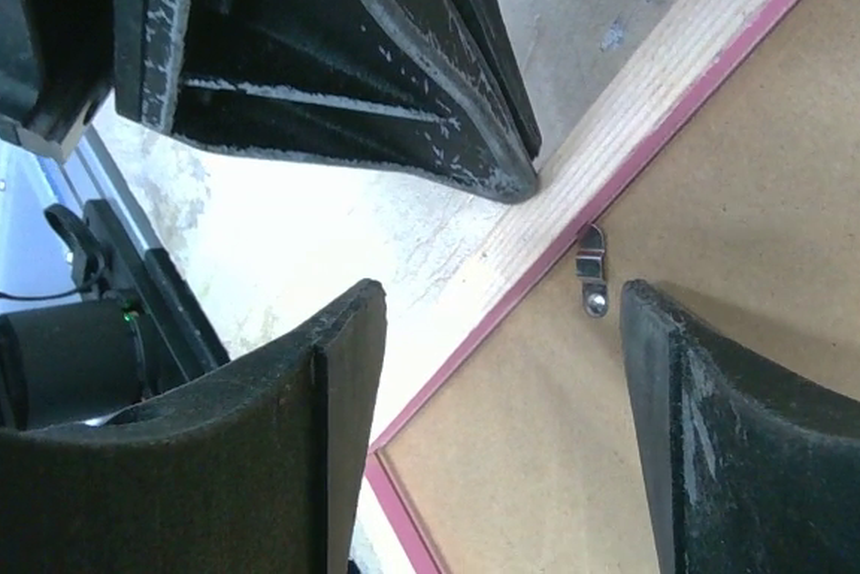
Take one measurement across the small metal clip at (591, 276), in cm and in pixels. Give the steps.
Physical size ≈ 2.3 cm
Edge pixels: (589, 228), (594, 317)
Apparent size = √((594 − 589)² + (317 − 228)²) = 89 px
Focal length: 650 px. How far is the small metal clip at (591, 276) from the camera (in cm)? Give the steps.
Depth = focal length × physical size / apparent size = 650 × 2.3 / 89 = 16.8 cm
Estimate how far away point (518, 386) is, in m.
0.183
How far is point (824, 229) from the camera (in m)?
0.133
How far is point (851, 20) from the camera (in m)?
0.126
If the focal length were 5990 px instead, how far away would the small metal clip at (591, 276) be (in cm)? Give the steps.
Depth = focal length × physical size / apparent size = 5990 × 2.3 / 89 = 154.8 cm
